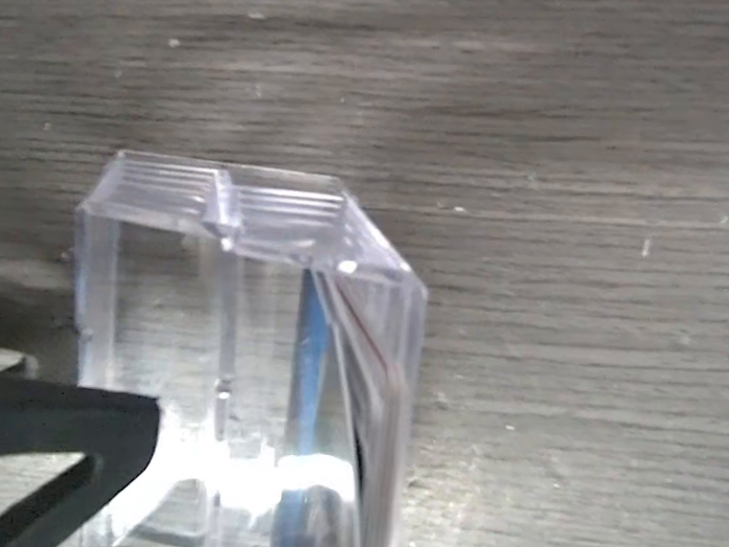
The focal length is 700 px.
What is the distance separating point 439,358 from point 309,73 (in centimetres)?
7.1

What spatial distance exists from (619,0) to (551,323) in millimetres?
70

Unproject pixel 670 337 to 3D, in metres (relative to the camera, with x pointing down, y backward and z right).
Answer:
(0.013, -0.163, 0.071)

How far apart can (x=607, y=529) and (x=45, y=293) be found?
0.15m

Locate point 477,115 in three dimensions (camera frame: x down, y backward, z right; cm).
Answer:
(-3.4, -15.8, 2.6)

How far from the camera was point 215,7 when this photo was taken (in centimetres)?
16.2

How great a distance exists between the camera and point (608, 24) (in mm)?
147

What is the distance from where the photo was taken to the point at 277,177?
6.66 inches

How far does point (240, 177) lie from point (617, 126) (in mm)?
89

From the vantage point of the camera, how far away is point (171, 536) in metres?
0.20

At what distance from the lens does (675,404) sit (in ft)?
0.55

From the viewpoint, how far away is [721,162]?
5.95 inches

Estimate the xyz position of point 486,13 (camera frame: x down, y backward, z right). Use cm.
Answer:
(-5.5, -15.1, 2.7)

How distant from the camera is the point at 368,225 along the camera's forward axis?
16.8cm

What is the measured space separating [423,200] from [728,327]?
7.4 cm

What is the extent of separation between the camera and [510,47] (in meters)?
0.15

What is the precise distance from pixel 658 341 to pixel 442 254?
53mm

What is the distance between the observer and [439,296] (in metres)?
0.17
